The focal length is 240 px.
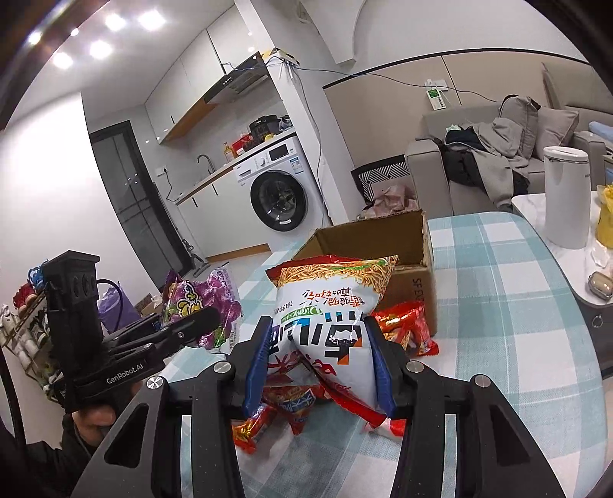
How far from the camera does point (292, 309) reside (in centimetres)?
11.4

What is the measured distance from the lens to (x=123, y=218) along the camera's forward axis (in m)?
2.008

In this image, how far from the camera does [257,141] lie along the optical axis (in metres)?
1.872

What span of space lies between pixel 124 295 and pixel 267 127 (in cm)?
179.6

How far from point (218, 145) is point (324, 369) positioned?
2995 millimetres

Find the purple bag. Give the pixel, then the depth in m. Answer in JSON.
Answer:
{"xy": [206, 298], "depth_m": 0.190}

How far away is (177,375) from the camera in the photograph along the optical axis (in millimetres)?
387

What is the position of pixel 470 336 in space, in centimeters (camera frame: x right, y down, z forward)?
(19.5, 9.2, 24.5)

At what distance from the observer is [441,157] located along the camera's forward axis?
1.051 meters

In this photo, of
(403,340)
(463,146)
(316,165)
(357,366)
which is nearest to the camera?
(357,366)

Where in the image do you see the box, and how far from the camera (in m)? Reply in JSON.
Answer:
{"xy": [413, 284], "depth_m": 0.241}

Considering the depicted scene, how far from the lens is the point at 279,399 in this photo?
0.212 meters

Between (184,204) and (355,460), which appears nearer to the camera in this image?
(355,460)

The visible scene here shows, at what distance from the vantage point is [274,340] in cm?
10.5

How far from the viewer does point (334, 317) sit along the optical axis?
10.5 cm

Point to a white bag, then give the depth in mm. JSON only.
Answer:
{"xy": [338, 344], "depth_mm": 96}

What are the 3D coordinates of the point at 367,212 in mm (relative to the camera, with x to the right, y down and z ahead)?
(424, -444, 1922)

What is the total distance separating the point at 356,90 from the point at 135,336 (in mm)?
2216

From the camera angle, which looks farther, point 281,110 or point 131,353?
point 281,110

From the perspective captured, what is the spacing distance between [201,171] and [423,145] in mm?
2739
